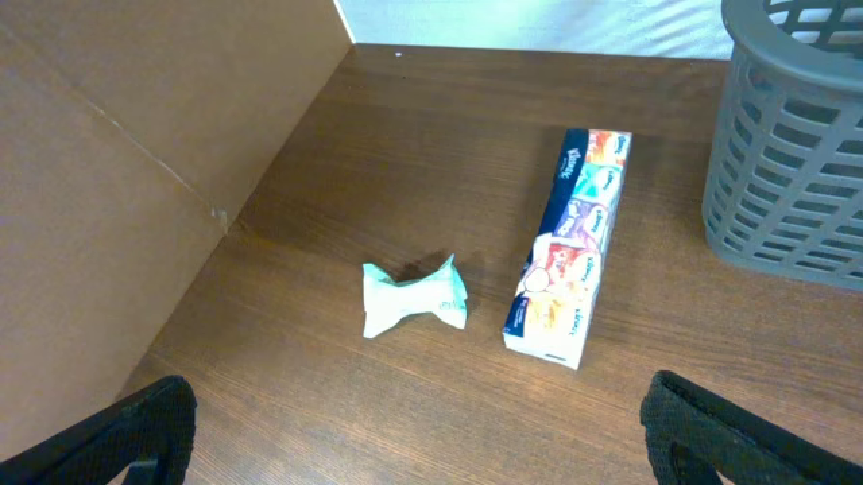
Ignore everything else; how wide is the colourful long box? [inches] Just the number.
2.6

